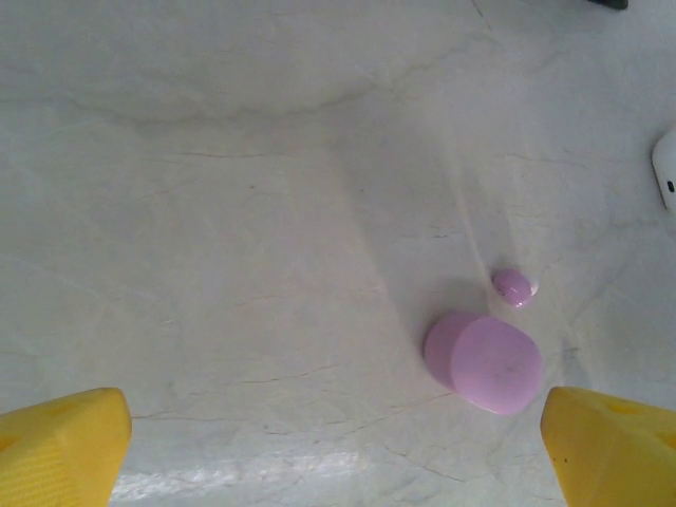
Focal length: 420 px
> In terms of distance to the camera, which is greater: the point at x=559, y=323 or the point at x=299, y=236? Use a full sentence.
In this photo, of the point at x=559, y=323 and the point at x=299, y=236, the more distant one is the point at x=559, y=323.
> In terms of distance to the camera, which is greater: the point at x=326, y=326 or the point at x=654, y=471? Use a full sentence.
In this photo, of the point at x=326, y=326 and the point at x=654, y=471, the more distant one is the point at x=326, y=326.
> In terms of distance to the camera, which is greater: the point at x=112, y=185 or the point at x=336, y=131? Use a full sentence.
In this photo, of the point at x=112, y=185 and the point at x=336, y=131, the more distant one is the point at x=336, y=131.
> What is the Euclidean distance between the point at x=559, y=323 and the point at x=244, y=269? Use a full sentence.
The point at x=559, y=323 and the point at x=244, y=269 are 190 mm apart.
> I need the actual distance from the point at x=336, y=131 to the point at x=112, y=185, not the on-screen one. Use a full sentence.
The point at x=336, y=131 and the point at x=112, y=185 sit about 89 mm from each other.
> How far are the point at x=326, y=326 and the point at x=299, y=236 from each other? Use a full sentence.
Taking depth into account, the point at x=326, y=326 and the point at x=299, y=236 are 41 mm apart.
